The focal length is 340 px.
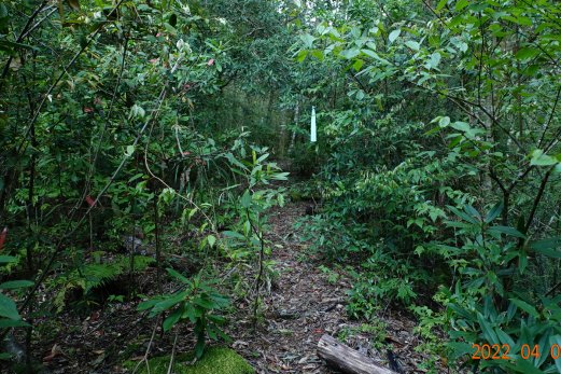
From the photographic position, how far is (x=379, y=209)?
4613 millimetres

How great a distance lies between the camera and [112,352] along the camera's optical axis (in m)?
2.51

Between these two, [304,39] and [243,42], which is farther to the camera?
[243,42]

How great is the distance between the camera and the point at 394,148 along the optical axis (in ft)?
14.5

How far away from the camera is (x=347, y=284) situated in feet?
13.9

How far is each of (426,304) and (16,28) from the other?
177 inches

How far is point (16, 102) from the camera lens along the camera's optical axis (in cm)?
195

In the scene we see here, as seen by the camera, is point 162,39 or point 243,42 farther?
point 243,42

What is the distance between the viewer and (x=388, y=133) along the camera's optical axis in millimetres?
4433

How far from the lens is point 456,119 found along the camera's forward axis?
4.54m

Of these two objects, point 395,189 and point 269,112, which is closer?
point 395,189

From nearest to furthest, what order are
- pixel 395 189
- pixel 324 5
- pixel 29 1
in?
1. pixel 29 1
2. pixel 395 189
3. pixel 324 5

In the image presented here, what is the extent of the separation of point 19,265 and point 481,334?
11.2 ft

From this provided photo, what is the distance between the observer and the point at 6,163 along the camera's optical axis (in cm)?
179

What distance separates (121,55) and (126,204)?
1.98 meters

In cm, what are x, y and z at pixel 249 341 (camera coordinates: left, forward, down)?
(25, 284, 126)

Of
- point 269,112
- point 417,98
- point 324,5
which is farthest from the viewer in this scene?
point 269,112

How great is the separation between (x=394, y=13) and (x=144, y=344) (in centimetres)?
418

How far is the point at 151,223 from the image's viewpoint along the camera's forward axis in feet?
11.9

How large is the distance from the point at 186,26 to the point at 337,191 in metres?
2.90

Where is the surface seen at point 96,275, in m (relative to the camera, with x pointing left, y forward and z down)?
(1.64, 3.11, 0.78)

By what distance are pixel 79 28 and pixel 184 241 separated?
8.88 ft

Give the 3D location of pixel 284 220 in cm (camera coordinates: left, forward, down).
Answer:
(-9, 648, 63)
